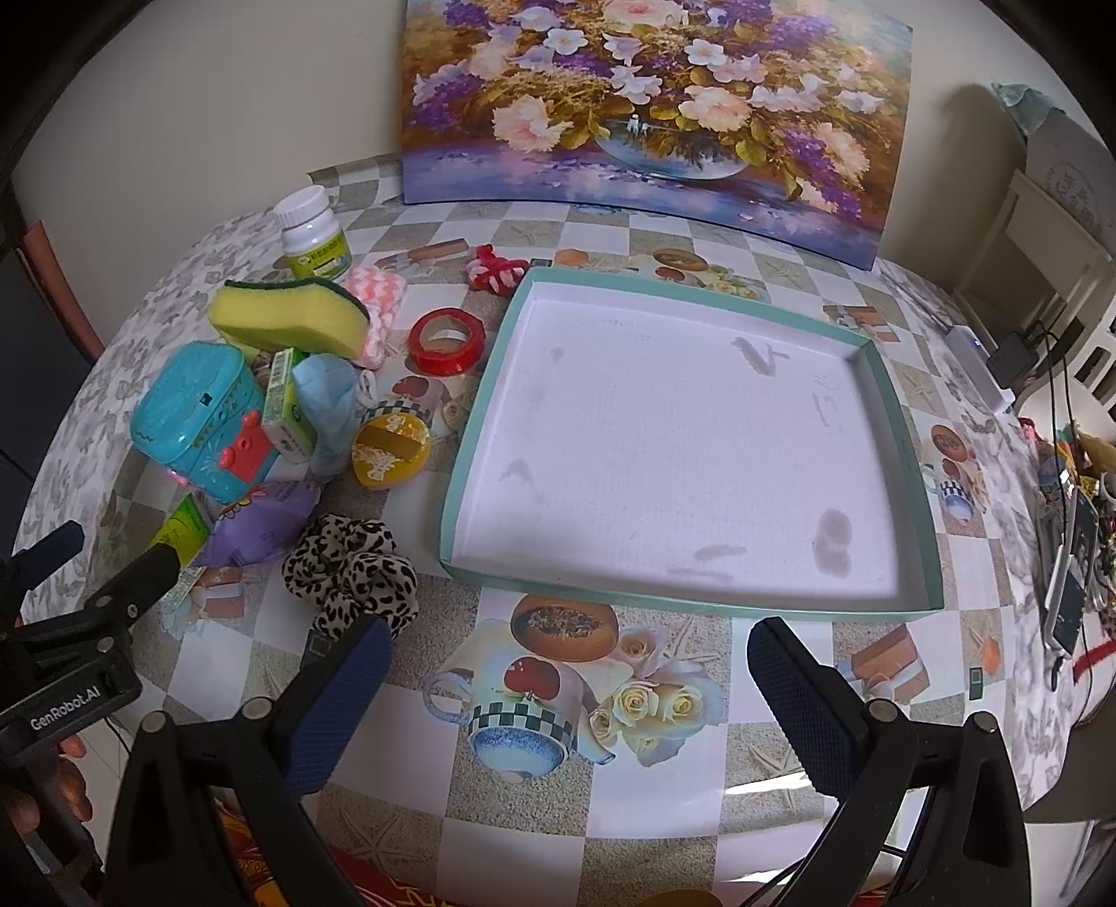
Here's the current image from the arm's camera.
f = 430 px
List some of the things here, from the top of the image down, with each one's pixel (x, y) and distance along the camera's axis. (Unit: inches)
white pill bottle: [314, 243]; 10.9 in
yellow green sponge: [315, 315]; 7.3 in
red tape roll: [467, 333]; 11.7 in
light blue cloth: [325, 384]; 7.9 in
green white small box: [284, 423]; 8.3 in
white shallow box: [641, 442]; 10.0 in
yellow round container: [391, 448]; 9.1 in
purple plastic packet: [265, 525]; 7.4 in
leopard print scrunchie: [347, 568]; 6.8 in

